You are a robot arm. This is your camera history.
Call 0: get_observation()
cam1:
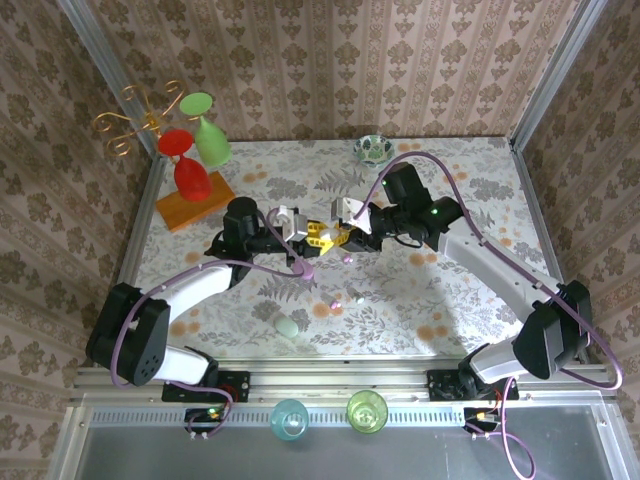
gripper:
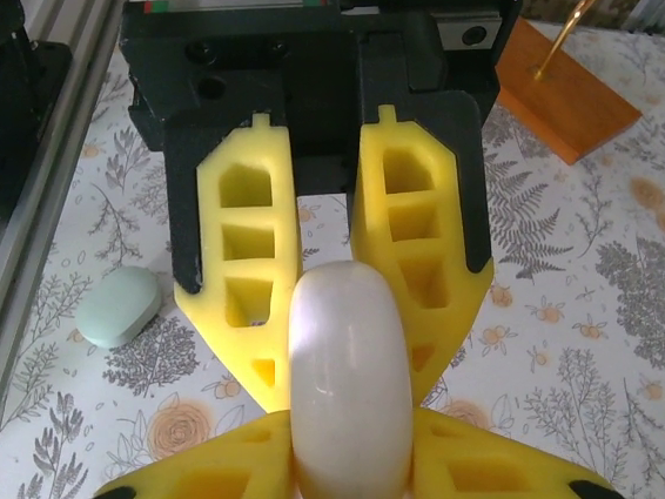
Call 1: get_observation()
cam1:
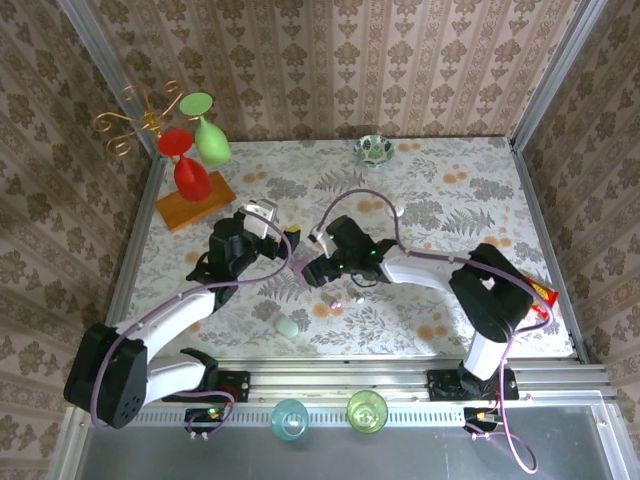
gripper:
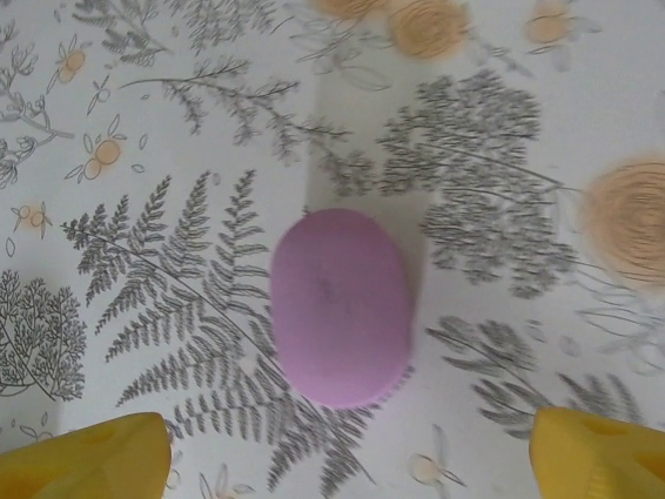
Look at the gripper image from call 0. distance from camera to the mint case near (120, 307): 12.2 inches.
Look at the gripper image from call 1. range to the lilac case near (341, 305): 5.2 inches.
